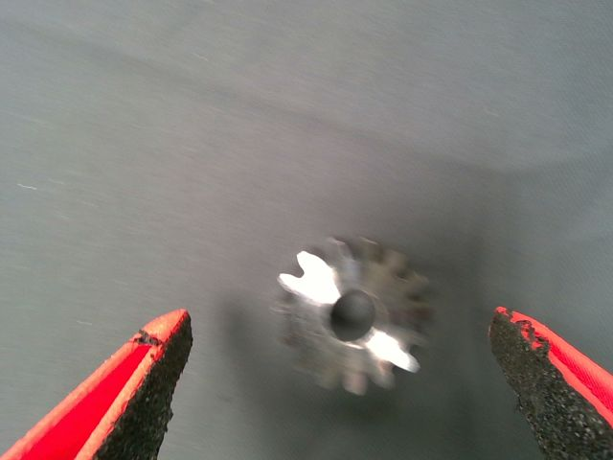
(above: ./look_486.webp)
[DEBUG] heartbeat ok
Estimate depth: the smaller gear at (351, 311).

122 mm.

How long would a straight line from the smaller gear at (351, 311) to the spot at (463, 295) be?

42 mm.

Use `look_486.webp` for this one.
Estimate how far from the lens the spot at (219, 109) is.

127 mm.

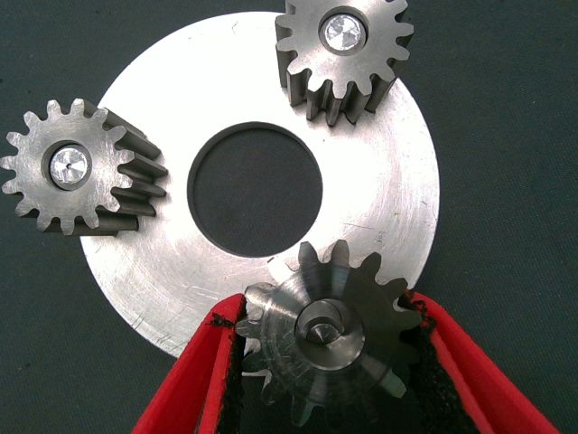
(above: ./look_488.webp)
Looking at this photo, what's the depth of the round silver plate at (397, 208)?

132 mm.

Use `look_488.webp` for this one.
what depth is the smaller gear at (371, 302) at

79 mm.

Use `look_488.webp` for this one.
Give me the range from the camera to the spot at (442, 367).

71 mm.

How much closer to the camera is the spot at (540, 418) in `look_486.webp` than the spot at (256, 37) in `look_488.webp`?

60 mm.

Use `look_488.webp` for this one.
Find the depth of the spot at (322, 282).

80 mm.

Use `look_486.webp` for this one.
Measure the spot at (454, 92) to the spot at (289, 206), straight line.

71 mm.

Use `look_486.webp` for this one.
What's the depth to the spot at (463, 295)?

130 mm.

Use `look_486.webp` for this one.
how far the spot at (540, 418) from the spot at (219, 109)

124 mm.

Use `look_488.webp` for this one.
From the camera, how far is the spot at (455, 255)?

138 mm.

